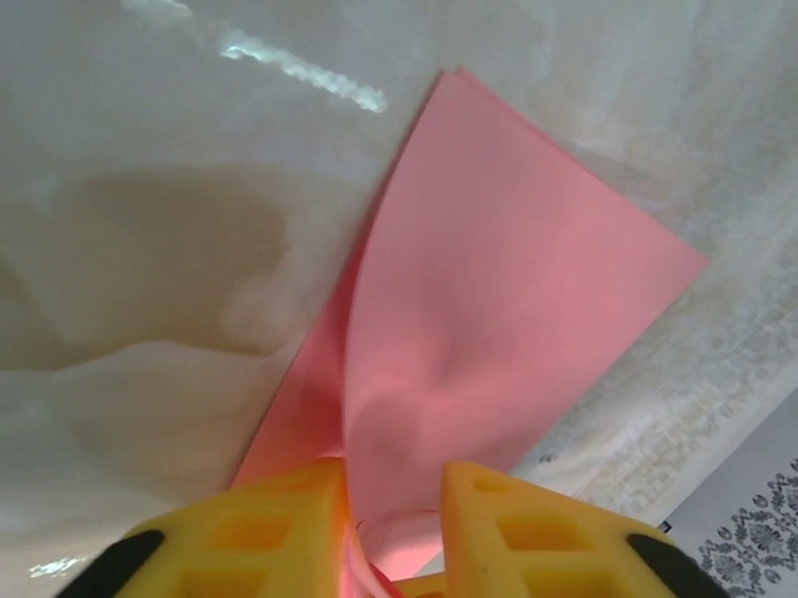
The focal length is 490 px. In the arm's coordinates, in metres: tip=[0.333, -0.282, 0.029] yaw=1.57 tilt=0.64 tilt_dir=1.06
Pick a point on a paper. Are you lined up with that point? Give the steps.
Paper: pixel (499, 287)
Spot straight below the gripper: (366, 440)
Error right in the picture ~ 0.031 m
Error up in the picture ~ 0.027 m
Picture right, in the arm's axes = (cos(yaw), sin(yaw)) = (cos(1.57), sin(1.57)) = (0.001, 1.000)
Picture up, in the arm's axes = (-sin(yaw), cos(yaw)) = (-1.000, 0.001)
Move = error right * picture right + error up * picture up = 0.031 * (0.001, 1.000) + 0.027 * (-1.000, 0.001) = (-0.027, 0.031) m
New position = tip + move = (0.333, -0.282) + (-0.027, 0.031) = (0.306, -0.251) m
Length of the move = sqrt((-0.027)**2 + 0.031**2) = 0.041 m
Lined up (within 0.02 m)? 0.041 >= 0.02, so no
